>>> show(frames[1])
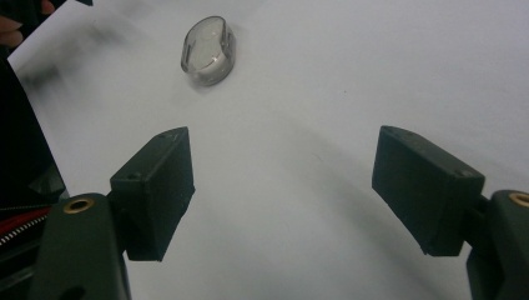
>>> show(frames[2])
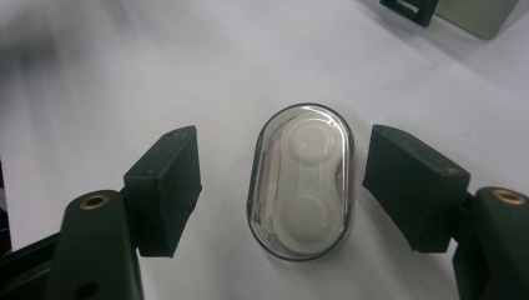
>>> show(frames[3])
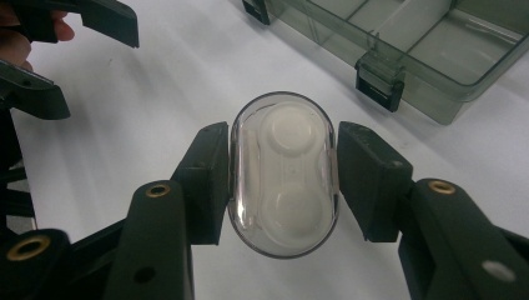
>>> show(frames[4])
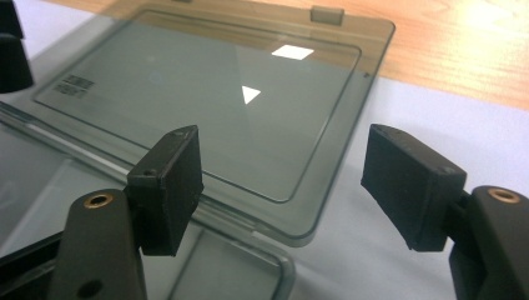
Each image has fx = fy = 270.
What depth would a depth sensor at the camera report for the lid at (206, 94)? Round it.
I'd say 0.16 metres.
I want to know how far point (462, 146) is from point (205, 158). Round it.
Around 0.12 metres.
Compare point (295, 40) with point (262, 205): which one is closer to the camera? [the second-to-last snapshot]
point (262, 205)
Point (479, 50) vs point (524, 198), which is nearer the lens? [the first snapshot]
It looks like point (524, 198) is nearer.
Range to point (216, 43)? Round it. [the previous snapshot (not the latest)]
The camera is 0.23 metres from point (216, 43).
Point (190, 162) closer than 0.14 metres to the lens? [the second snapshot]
yep
